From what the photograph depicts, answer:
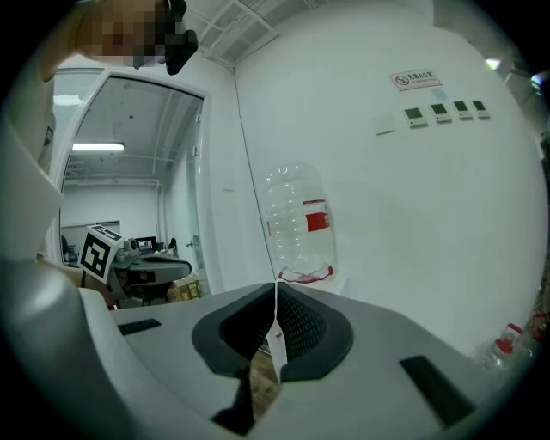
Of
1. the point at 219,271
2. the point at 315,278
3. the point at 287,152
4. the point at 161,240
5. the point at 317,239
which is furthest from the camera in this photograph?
the point at 161,240

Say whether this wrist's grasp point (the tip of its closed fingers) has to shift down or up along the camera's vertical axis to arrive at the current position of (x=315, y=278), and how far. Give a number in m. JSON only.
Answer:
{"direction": "down", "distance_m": 0.179}

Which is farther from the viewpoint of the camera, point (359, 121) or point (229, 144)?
point (229, 144)

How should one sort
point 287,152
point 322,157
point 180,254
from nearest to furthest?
point 322,157 < point 287,152 < point 180,254

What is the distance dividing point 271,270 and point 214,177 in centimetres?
77.4

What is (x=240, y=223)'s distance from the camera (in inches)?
39.01

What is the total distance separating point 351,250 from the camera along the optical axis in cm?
51.5

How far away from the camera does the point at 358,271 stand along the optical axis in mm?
495

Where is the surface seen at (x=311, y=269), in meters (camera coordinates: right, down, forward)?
(0.140, 0.193, 0.475)

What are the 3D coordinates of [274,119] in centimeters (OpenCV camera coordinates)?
(-0.5, -65.9, 72.3)

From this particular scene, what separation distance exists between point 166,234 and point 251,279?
3.989 metres

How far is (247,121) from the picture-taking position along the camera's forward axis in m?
0.885

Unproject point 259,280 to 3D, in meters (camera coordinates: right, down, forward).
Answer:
(-0.120, 0.448, 0.899)

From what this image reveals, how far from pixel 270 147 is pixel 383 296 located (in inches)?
39.50

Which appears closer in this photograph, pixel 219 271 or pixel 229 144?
pixel 219 271

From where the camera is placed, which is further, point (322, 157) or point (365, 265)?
point (322, 157)

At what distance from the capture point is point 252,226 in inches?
35.32

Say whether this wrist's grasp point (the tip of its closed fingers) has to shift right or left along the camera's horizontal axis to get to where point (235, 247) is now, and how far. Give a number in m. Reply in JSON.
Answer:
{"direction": "left", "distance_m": 0.295}

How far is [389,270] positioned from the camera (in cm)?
41.2

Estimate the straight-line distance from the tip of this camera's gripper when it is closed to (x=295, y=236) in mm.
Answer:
328

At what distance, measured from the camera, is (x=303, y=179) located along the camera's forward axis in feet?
1.376

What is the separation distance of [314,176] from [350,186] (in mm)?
193

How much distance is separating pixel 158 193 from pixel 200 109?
3.889 metres

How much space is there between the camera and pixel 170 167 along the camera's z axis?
3435mm

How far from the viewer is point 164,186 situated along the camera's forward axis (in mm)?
3354

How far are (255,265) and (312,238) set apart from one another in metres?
0.623

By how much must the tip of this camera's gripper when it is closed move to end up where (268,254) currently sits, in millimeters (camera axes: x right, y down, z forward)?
(-37, 173, 709)
